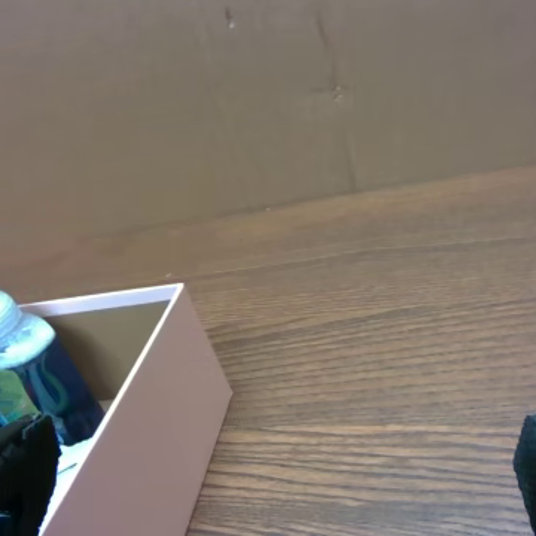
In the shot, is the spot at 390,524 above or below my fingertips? below
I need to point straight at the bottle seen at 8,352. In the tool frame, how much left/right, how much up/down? left 0.175 metres, then down 0.106 metres
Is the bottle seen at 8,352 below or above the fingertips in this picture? above
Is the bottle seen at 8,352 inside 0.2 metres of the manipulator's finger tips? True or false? false
